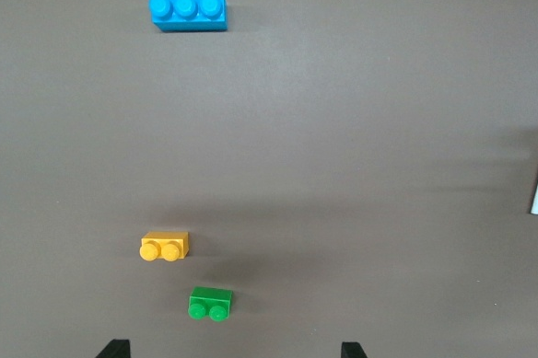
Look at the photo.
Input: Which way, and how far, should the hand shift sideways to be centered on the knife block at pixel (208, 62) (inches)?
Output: no knife block in this image
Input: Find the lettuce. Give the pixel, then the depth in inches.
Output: not in view
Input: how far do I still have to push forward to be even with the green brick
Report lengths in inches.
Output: 14.6 inches
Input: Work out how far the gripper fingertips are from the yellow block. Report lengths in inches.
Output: 15.3 inches
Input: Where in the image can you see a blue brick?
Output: (188, 10)
